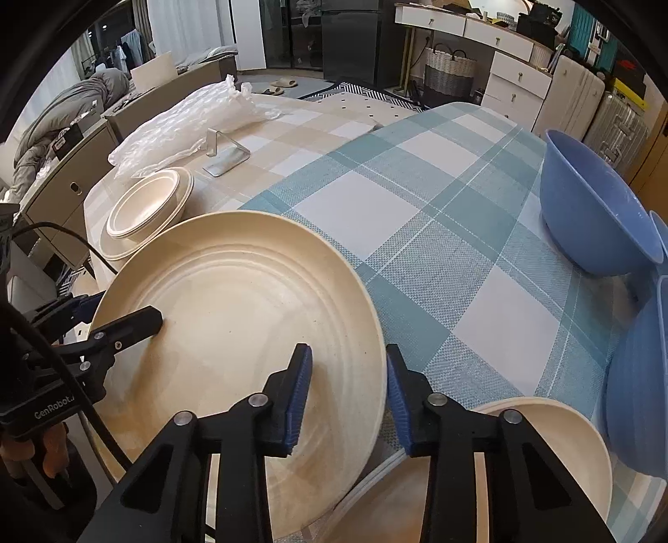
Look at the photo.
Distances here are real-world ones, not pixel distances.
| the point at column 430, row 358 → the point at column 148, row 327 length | 7 inches. |
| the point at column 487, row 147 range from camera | 10 inches. |
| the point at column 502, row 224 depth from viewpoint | 8 inches. |
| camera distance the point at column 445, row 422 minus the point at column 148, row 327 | -3 inches. |
